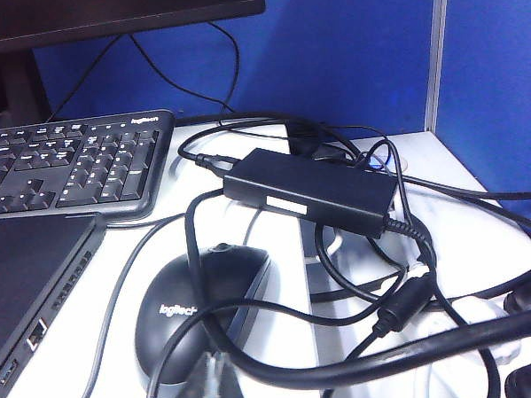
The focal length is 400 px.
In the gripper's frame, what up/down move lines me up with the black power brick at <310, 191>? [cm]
down: 7.3 cm
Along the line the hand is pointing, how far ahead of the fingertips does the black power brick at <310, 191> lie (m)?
roughly 0.209 m
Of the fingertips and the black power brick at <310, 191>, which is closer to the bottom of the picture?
the fingertips
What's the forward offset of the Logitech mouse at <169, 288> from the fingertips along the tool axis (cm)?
roughly 9.6 cm
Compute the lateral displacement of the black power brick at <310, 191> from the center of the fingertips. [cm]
right: 5.0 cm
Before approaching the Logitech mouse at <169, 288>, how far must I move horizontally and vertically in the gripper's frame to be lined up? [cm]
left: 3.7 cm; down: 6.9 cm
